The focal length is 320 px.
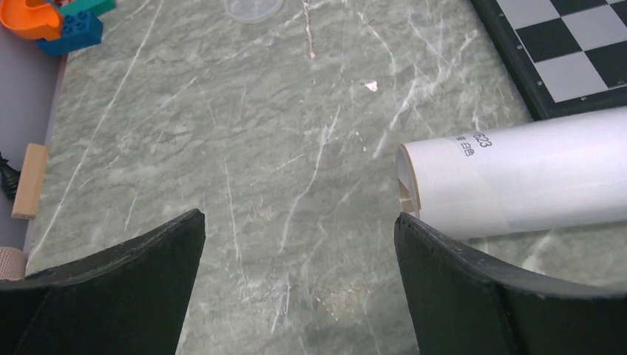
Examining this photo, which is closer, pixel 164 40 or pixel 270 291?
pixel 270 291

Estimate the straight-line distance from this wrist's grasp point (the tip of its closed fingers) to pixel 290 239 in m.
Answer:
0.10

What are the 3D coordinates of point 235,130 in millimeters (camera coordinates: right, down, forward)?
(-69, -44, 287)

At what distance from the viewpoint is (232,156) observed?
0.28 metres

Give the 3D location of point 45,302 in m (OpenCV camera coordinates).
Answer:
(-0.050, 0.023, 0.060)

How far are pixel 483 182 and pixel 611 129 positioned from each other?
0.272 ft

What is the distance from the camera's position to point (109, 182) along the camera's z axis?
11.42 inches

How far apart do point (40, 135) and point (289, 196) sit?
313mm

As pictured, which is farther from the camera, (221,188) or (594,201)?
(221,188)

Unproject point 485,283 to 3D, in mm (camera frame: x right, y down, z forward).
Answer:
(39, 23, 71)

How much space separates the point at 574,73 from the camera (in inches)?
9.06

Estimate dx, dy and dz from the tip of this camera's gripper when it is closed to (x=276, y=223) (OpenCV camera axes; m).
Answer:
(-0.022, 0.017, 0.099)

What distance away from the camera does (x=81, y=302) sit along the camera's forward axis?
6.9 cm

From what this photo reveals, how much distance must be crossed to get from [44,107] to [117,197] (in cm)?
19.7

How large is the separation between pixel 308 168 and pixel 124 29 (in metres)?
0.29

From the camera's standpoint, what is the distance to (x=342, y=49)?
30.0 cm

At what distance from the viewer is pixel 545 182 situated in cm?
17.6

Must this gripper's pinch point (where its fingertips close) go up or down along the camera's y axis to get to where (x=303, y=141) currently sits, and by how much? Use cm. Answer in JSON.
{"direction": "up", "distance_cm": 5.0}

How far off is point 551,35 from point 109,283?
1.047 feet

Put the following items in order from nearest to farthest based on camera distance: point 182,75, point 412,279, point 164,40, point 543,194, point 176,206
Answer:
point 412,279 < point 543,194 < point 176,206 < point 182,75 < point 164,40

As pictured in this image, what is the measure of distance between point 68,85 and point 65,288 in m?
0.38

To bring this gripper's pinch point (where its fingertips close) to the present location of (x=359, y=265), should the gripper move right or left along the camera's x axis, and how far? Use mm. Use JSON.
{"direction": "right", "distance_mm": 39}

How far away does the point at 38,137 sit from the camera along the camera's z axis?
13.92 inches

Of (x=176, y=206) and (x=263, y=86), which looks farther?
(x=263, y=86)

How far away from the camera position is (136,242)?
101 millimetres

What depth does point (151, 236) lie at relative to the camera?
106mm

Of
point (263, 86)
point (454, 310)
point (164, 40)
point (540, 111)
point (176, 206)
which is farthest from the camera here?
point (164, 40)
